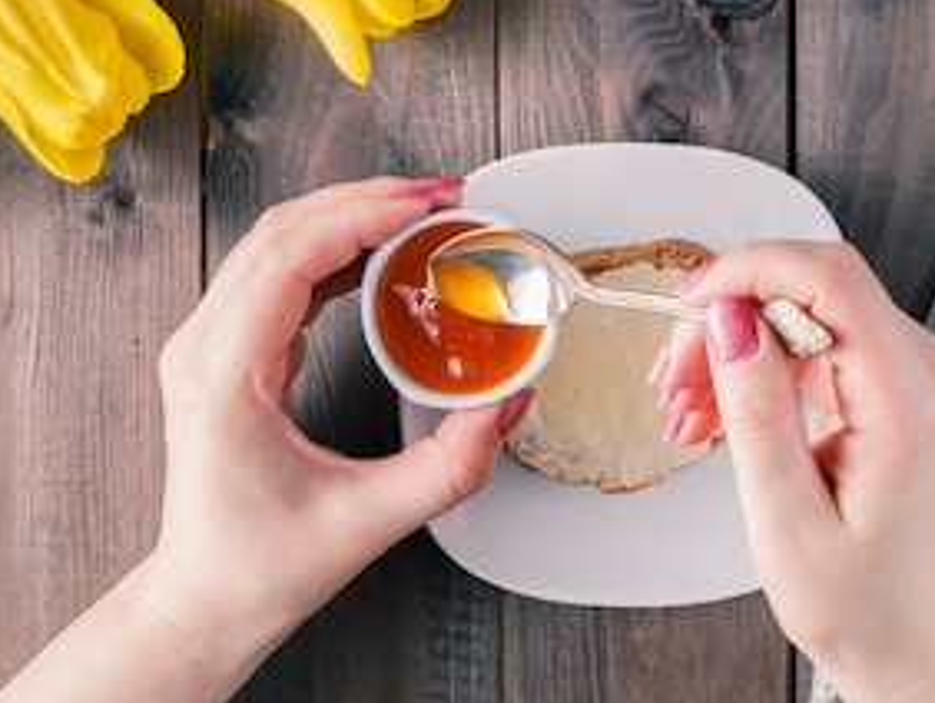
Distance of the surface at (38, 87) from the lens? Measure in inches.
Maybe 32 inches.
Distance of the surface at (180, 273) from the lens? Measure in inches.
Maybe 34 inches.
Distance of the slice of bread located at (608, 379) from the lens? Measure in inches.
Maybe 33 inches.
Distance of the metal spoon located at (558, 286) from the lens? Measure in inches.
Maybe 31 inches.
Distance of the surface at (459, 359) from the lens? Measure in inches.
Maybe 32 inches.
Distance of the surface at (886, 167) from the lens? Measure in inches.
Maybe 34 inches.
